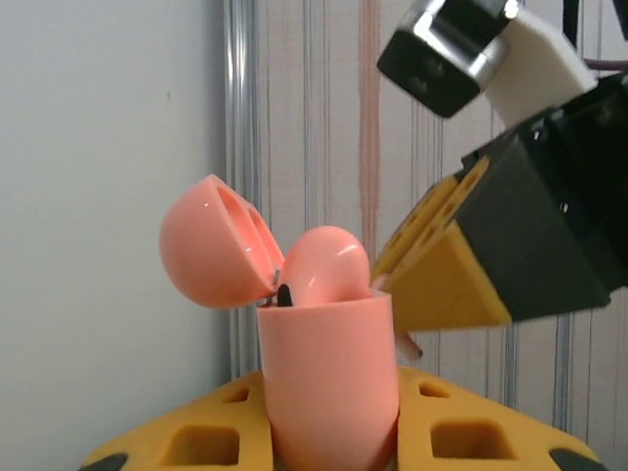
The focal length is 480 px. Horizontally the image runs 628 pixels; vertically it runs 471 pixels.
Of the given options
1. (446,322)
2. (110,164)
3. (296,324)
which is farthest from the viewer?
(110,164)

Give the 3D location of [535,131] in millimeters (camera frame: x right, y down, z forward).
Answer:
(73, -34, 153)

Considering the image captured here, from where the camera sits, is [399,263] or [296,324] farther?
[399,263]

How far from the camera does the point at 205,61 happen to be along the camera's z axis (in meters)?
0.875

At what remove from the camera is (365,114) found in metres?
0.780

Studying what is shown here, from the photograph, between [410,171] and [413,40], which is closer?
[413,40]

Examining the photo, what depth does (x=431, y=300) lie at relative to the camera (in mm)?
152

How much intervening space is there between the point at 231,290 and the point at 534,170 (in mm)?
110

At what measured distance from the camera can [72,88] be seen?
65.3 cm

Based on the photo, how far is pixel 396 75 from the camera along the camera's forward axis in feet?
0.643

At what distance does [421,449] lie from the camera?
6.7cm

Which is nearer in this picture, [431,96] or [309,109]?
[431,96]

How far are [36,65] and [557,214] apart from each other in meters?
0.666

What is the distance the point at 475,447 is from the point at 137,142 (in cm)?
76.9

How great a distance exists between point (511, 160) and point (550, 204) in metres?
0.018

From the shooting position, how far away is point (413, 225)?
193 millimetres

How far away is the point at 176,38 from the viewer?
810mm

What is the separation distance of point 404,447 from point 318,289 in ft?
0.085

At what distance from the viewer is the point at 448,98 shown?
0.190m

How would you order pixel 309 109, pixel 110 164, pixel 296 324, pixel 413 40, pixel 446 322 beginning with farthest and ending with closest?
pixel 309 109, pixel 110 164, pixel 413 40, pixel 446 322, pixel 296 324

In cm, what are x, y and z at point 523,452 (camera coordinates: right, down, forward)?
(2.9, 3.0, 6.7)

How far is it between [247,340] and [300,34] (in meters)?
0.570

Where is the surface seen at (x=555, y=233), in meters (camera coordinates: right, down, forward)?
(0.074, -0.001, 0.144)
